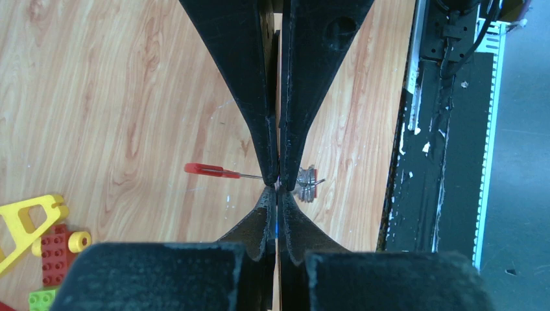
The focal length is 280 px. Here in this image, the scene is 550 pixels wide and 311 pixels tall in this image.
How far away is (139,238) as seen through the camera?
384 mm

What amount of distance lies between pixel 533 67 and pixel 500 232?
0.24 m

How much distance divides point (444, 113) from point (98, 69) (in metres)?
0.50

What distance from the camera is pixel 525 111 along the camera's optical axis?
15.40 inches

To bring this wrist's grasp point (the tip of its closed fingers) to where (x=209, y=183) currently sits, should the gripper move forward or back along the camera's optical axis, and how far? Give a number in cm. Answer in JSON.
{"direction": "forward", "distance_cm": 24.0}

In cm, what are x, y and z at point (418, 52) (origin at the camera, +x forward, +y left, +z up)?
(40.3, -20.1, 15.4)

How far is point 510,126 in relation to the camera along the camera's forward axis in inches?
15.34

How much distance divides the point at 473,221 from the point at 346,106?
0.23 meters

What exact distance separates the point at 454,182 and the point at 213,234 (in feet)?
1.11

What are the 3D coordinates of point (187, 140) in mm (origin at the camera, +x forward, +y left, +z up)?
(395, 130, 24)

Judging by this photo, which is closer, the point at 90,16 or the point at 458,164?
the point at 458,164

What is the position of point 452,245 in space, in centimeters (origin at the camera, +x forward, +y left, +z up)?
(37.6, -23.3, -11.8)

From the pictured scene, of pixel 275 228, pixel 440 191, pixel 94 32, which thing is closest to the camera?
pixel 275 228

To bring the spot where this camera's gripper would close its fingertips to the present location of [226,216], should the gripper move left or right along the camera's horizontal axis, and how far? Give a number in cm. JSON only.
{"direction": "left", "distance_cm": 7.3}

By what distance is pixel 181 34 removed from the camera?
0.41 m

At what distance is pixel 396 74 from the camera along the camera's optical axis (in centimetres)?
40.0

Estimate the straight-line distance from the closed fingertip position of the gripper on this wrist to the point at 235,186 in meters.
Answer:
0.25

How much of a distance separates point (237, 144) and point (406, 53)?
0.907 ft

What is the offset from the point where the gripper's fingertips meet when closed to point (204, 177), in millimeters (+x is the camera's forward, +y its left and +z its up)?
(241, 103, -9)

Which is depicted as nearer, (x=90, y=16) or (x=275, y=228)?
(x=275, y=228)

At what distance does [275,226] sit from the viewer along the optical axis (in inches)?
3.64

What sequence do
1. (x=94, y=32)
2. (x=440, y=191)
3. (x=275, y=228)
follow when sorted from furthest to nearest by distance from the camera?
1. (x=94, y=32)
2. (x=440, y=191)
3. (x=275, y=228)

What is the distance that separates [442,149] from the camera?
0.39 meters

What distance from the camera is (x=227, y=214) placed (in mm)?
386

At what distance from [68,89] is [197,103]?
0.19 meters

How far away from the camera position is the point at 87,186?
391 mm

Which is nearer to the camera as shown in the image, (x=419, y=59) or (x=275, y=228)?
(x=275, y=228)
